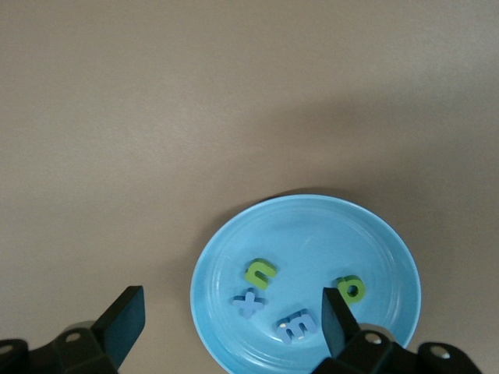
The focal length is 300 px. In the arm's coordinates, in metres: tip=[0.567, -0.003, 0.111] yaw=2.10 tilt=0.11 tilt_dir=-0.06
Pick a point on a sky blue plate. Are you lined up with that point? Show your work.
Sky blue plate: at (320, 239)
Going straight down, the gripper lands at: (248, 236)
Gap right in the picture ≈ 0.065 m
Gap up in the picture ≈ -0.003 m
Picture right, in the arm's axes = (cos(yaw), sin(yaw)) = (cos(2.10), sin(2.10)) = (-0.505, 0.863)
Picture up, in the arm's axes = (-sin(yaw), cos(yaw)) = (-0.863, -0.505)
Move = gap right × picture right + gap up × picture up = 0.065 × (-0.505, 0.863) + (-0.003) × (-0.863, -0.505) = (-0.030, 0.058) m
New position = tip + move = (0.567, -0.003) + (-0.030, 0.058) = (0.537, 0.055) m
Length of the move = √((-0.030)² + 0.058²) = 0.065 m
Lined up (within 0.02 m)? 0.065 ≥ 0.02, so no
